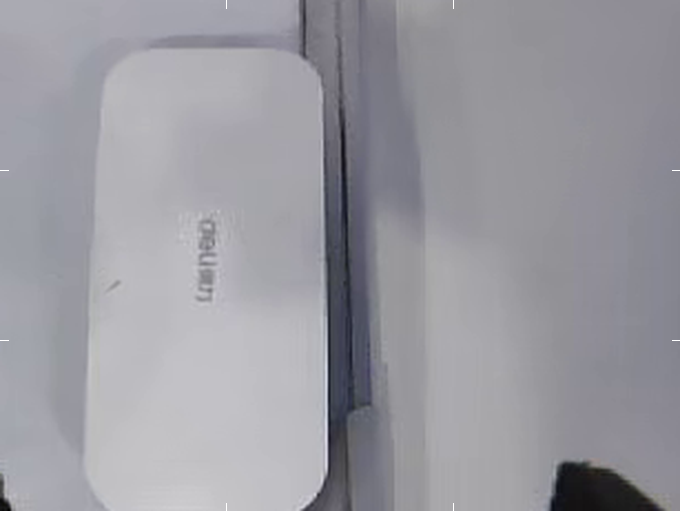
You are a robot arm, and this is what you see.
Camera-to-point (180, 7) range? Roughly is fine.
The camera is separated from point (180, 7) by 0.34 m.
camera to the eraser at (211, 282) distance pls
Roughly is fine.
The range from the camera to the eraser at (211, 282) is 0.29 m.
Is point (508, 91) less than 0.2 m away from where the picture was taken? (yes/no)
no
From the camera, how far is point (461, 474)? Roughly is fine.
From the viewpoint of this photo, point (461, 474) is 0.31 m away.
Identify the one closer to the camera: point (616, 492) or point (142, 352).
Between point (142, 352) and point (616, 492), the nearer to the camera turns out to be point (616, 492).
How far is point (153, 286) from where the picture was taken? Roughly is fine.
Judging by eye, point (153, 286) is 0.29 m from the camera.
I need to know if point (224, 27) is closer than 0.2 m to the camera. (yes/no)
no
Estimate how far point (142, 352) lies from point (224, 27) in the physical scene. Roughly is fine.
The estimated distance from point (142, 352) to point (224, 27) is 0.11 m.
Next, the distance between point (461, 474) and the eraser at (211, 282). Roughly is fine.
The real-world distance between point (461, 474) and the eraser at (211, 282) is approximately 0.09 m.
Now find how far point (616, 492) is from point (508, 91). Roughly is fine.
A straight line from point (508, 91) to point (616, 492) would be 0.25 m long.
